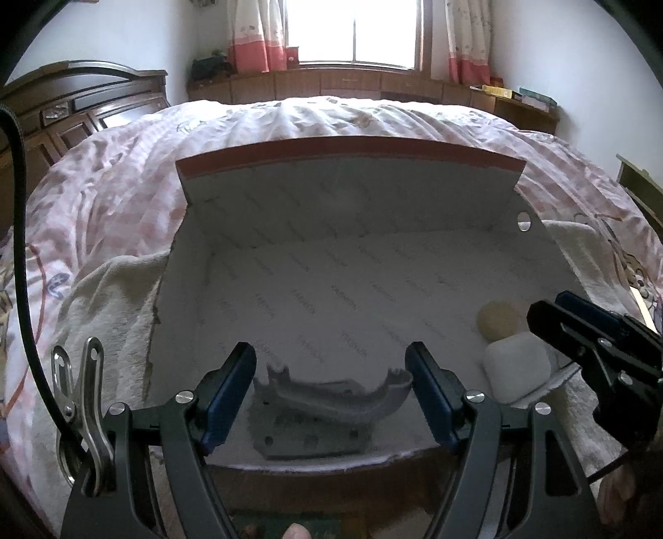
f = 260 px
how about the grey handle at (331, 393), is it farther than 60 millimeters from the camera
yes

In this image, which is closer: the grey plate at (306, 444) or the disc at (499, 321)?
the grey plate

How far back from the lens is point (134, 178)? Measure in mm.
roughly 344 millimeters

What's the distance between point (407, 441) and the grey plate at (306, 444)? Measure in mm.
roughly 56 millimeters

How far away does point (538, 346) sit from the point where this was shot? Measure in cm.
roughly 13.0 centimeters

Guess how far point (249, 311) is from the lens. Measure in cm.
roughly 16.9 centimeters

